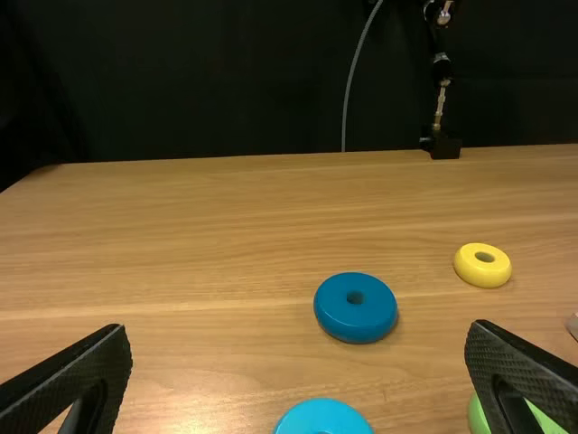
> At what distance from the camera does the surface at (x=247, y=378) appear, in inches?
About 9.7 in
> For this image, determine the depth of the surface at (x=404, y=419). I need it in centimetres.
About 21.8 cm
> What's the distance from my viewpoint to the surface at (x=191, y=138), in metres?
About 0.685 m
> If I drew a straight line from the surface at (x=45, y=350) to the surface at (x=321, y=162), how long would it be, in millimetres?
About 432 mm
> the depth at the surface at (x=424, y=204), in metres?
About 0.448 m
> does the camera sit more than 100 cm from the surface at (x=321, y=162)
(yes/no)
No
